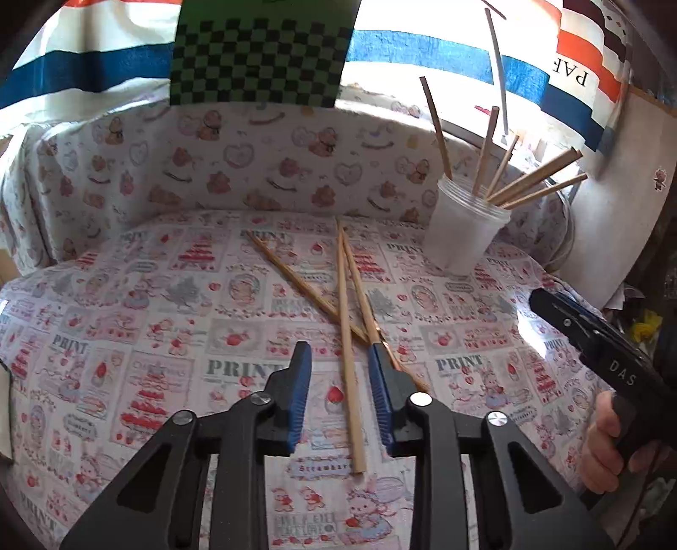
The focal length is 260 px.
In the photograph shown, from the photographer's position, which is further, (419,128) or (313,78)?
(419,128)

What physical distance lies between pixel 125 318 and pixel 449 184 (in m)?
0.345

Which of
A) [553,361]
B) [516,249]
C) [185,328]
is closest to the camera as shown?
[185,328]

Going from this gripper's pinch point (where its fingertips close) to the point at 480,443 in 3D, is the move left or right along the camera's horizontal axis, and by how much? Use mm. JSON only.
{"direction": "right", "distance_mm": 44}

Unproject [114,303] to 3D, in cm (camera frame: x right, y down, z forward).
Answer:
(-20.2, 1.9, 17.0)

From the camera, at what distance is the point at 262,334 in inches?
7.40

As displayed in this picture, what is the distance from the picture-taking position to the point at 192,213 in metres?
0.283

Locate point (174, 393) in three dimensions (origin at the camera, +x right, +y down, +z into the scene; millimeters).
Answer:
(-107, 73, 135)

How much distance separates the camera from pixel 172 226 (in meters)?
0.259

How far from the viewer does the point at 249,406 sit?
0.231 ft

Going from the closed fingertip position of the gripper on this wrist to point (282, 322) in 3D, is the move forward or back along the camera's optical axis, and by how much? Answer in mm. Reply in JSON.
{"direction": "forward", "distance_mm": 70}

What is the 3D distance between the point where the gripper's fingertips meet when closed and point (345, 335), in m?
0.067

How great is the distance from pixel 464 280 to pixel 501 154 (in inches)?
8.03

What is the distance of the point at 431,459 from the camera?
2.00 inches

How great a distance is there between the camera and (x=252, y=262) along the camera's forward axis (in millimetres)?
245

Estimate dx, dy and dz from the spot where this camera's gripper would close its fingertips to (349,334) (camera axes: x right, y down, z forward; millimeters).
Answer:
(10, 5, 68)

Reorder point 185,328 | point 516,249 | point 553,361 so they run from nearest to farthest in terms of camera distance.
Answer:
1. point 185,328
2. point 553,361
3. point 516,249

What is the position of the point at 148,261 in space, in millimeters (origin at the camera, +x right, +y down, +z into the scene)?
(-193, -22, 214)

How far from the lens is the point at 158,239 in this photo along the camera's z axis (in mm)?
241

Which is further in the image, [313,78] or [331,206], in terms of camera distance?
[331,206]

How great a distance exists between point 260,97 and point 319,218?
17.0cm

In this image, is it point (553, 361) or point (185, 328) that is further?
point (553, 361)

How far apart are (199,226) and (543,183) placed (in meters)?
0.564

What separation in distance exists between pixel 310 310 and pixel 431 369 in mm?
112

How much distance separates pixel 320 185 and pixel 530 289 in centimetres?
35.1

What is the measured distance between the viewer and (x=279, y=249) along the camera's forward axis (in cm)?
26.9

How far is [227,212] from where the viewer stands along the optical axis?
0.973 ft
